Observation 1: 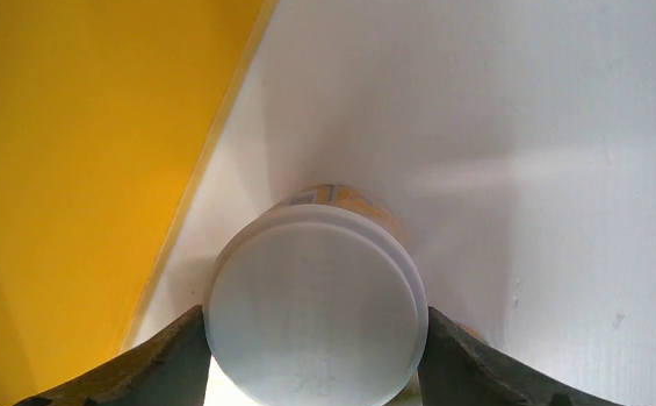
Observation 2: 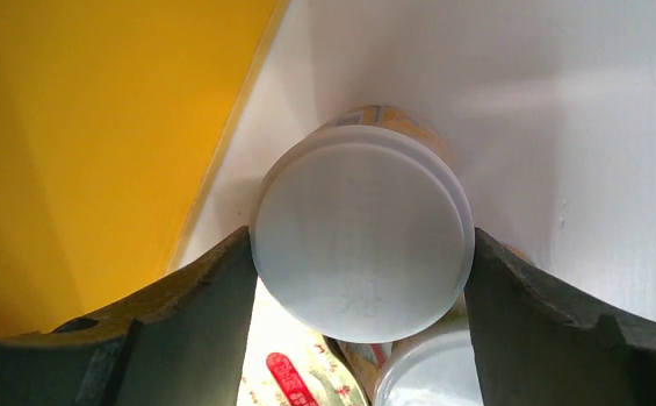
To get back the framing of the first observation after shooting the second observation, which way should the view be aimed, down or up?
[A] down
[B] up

B

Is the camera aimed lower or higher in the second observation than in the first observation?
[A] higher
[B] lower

B

